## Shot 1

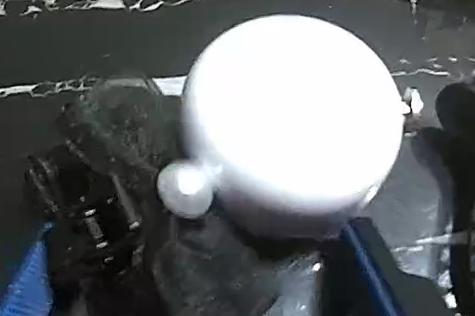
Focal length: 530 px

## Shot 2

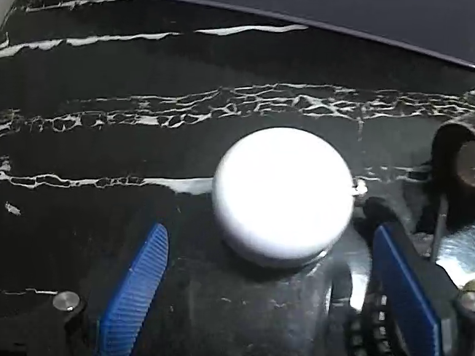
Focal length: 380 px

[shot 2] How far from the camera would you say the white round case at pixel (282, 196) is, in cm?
I'd estimate 12.8 centimeters.
